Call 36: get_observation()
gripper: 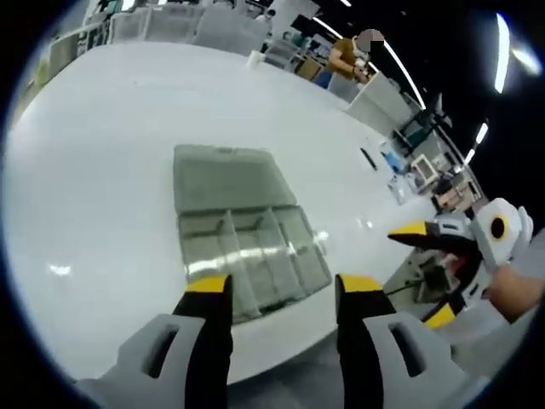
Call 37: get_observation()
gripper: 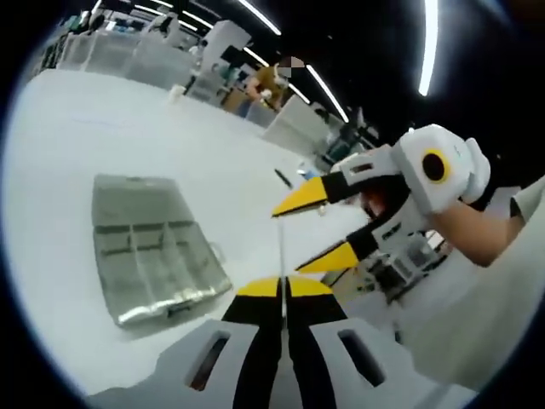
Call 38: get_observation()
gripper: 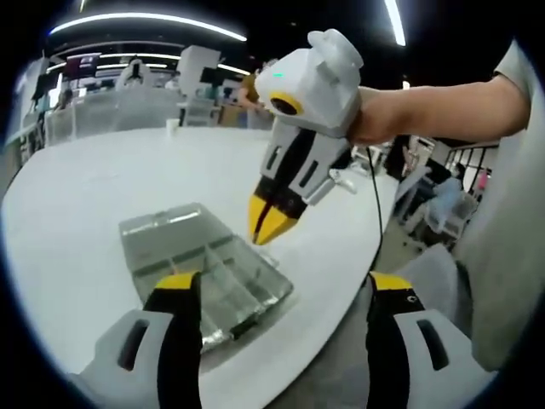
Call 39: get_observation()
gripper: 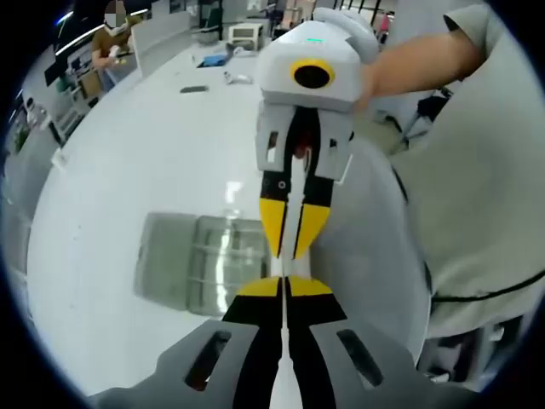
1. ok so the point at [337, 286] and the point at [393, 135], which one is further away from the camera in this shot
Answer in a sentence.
Of the point at [337, 286] and the point at [393, 135], the camera is farther from the point at [393, 135].
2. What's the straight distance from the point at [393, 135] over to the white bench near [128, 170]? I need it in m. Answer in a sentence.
The estimated distance from the white bench near [128, 170] to the point at [393, 135] is 2.777 m.
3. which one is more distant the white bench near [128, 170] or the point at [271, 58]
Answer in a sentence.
Seen from the camera, of the white bench near [128, 170] and the point at [271, 58] the further one is the white bench near [128, 170].
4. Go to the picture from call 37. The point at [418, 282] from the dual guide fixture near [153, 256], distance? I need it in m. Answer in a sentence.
The actual distance between the point at [418, 282] and the dual guide fixture near [153, 256] is close to 3.107 m.
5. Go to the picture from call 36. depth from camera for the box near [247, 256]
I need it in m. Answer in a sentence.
Measured from the camera, the box near [247, 256] is 0.224 m away.
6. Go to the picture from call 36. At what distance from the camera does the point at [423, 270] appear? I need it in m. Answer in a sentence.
The depth of the point at [423, 270] is 2.099 m.
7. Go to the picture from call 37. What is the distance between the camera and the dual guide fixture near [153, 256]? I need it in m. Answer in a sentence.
The dual guide fixture near [153, 256] is at a depth of 0.205 m.
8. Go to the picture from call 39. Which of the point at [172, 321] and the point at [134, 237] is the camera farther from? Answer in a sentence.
Between the point at [172, 321] and the point at [134, 237], the more distant from the lens is the point at [134, 237].
